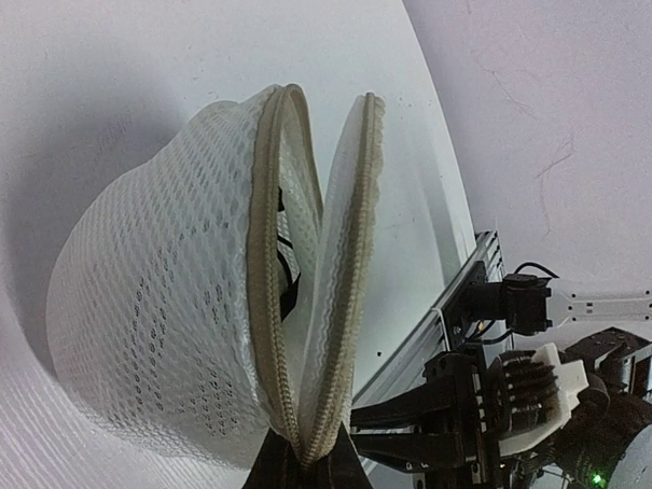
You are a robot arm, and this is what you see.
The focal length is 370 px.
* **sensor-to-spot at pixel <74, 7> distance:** 182 millimetres
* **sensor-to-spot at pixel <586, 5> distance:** 418 millimetres
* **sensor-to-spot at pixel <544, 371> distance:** 165 millimetres
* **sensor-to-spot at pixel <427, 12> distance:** 591 millimetres
